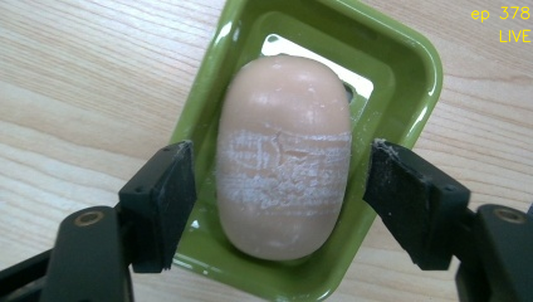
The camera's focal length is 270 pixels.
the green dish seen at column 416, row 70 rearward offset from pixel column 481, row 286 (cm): 5.3
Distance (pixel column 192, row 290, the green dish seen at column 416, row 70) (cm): 16.4
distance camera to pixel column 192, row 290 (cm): 16.0
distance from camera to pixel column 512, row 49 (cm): 14.4
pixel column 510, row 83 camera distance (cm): 14.7
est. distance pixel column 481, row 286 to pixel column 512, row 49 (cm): 14.4
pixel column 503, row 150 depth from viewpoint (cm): 15.2
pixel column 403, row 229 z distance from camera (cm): 7.9
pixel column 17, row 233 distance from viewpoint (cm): 14.5
